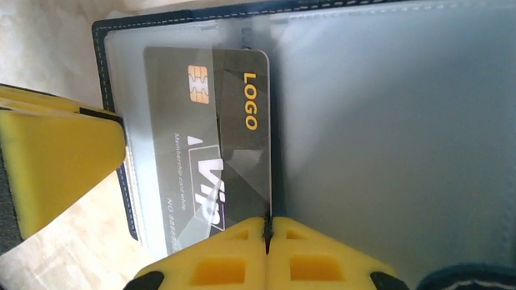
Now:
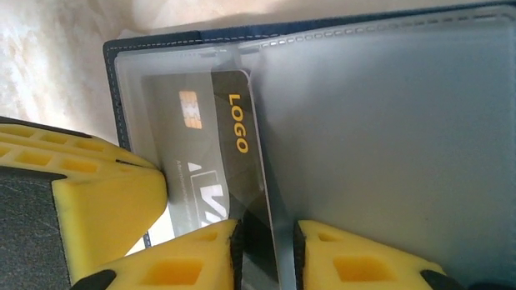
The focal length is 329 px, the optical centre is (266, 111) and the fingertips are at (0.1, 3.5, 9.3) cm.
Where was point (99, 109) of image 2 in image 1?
[81, 92]
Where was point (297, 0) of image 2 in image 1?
out of view
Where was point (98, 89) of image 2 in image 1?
[81, 72]
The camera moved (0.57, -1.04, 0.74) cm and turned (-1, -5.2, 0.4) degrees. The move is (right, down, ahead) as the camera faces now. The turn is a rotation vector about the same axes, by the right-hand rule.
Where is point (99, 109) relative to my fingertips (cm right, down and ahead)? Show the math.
Match in image 1: (81, 92)
Lens distortion: small
With the camera's turn undone = (81, 92) rotated by (1, 5.2, -0.4) degrees = (118, 88)
Shift in y = 88 − 109 = -21 px
Pixels from centre = 88 − 111 = -23 px
Depth = (focal length × move down − pixels from centre × move ahead) / shift = (329 × (-1.04) − (-23) × 0.74) / (-21) = (-342.16 − (-17.02)) / (-21) = -325.14 / (-21) = 15.5 cm
Right of the camera = (x − centre x) × depth / focal length = (99 − 266) × 15.5 / 329 = -7.9 cm
Down from the camera = (y − centre y) × depth / focal length = (109 − 111) × 15.5 / 329 = -0.1 cm
From the fingertips = (right, down, depth) − fingertips = (-7.9, -0.1, 15.5) − (0.1, 3.5, 9.3) = (-8.0, -3.6, 6.2) cm
Would closing now pinch that exact spot? no
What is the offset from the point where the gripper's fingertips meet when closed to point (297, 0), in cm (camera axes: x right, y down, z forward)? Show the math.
Match in image 1: out of view, so can't triangulate
Depth by eye ≈ 8.0 cm
Right of the camera = (x − centre x) × depth / focal length = (297 − 266) × 8.0 / 329 = 0.8 cm
Down from the camera = (y − centre y) × depth / focal length = (0 − 111) × 8.0 / 329 = -2.7 cm
From the fingertips = (right, down, depth) − fingertips = (0.8, -2.7, 8.0) − (0.1, 3.5, 9.3) = (0.7, -6.2, -1.3) cm
Would closing now pinch that exact spot? no
